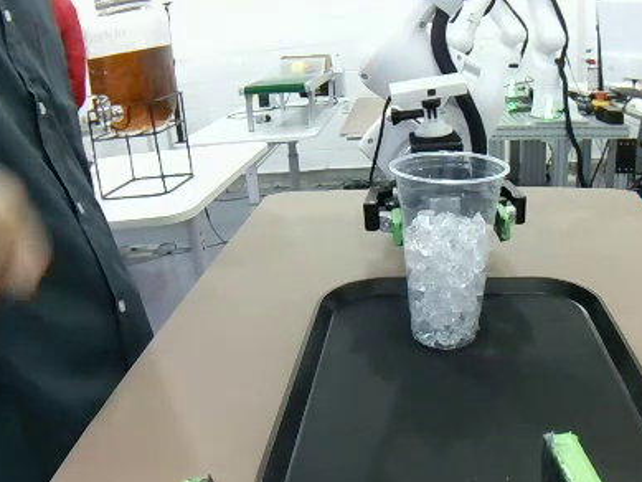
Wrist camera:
I want the one farther from the camera, pixel x=240, y=368 or pixel x=621, y=99.
Pixel x=621, y=99 is farther.

I want the one farther from the camera, pixel x=245, y=344 or pixel x=243, y=408.
Pixel x=245, y=344 is farther.

I want the one farther from the camera, pixel x=93, y=342 or pixel x=114, y=165.
Pixel x=114, y=165 is farther.

What is the distance between the camera and pixel x=345, y=32? (in cm)
Roughly 357.3 cm from the viewpoint.

